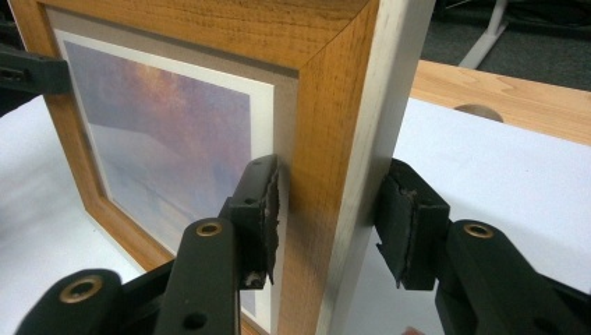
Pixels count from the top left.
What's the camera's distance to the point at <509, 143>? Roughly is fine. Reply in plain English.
Along the camera's viewing axis, the point at <509, 143> is 26 cm out.

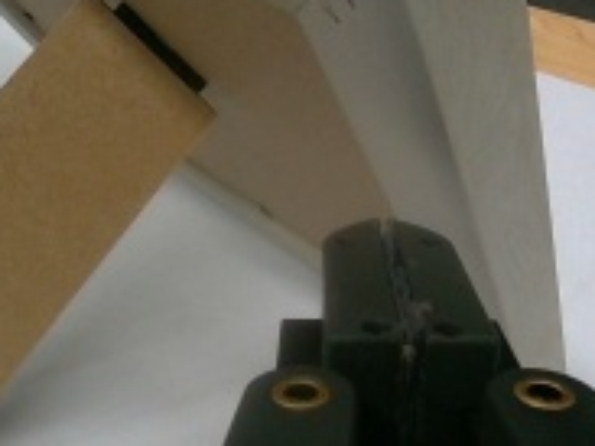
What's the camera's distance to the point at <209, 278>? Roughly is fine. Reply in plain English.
Along the camera's viewing axis, the point at <209, 278> is 28 cm out.

